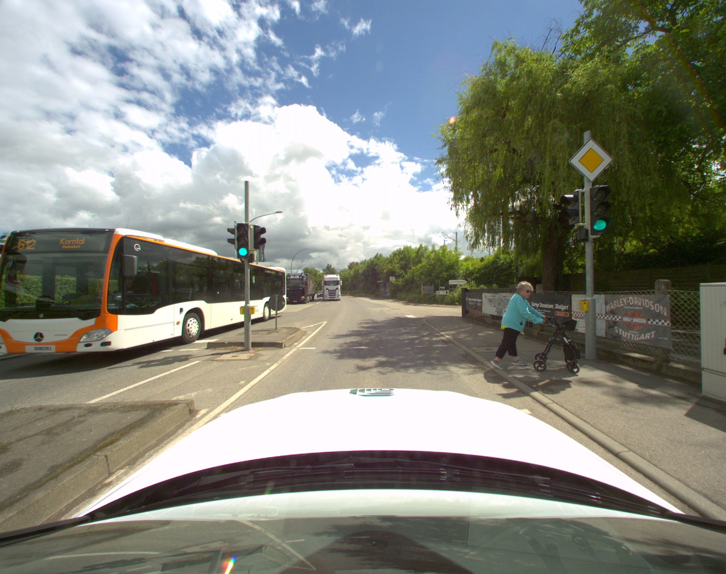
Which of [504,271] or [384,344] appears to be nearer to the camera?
[384,344]

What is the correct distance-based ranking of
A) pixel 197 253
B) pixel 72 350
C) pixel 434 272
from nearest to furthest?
1. pixel 72 350
2. pixel 197 253
3. pixel 434 272

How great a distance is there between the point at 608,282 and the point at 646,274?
147cm

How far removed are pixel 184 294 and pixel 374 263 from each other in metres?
49.1

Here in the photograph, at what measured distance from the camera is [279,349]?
6833mm

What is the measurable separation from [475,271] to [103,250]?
1291 inches

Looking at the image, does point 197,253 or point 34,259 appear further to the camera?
point 197,253

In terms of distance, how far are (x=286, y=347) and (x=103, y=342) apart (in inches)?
147

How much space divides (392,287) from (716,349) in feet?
127

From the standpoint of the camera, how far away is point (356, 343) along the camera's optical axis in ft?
25.2

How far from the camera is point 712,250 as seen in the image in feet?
41.3

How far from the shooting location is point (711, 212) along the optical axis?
1268cm

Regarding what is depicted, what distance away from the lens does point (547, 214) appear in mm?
15422

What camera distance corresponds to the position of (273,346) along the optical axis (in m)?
7.05

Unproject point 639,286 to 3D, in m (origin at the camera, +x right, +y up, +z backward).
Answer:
(12.92, -0.07, -12.91)

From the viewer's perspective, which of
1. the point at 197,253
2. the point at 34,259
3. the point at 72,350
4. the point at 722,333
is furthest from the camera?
the point at 197,253

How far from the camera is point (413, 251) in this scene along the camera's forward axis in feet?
146

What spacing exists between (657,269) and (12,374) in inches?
846

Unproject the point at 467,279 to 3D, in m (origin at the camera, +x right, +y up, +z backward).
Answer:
(12.08, 0.69, -32.98)

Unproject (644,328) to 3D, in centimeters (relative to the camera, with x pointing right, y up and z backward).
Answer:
(449, -69, -442)

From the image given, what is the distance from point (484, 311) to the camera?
1082cm

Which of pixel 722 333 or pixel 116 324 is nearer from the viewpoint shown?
pixel 722 333

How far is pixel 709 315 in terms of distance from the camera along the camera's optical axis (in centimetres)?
327
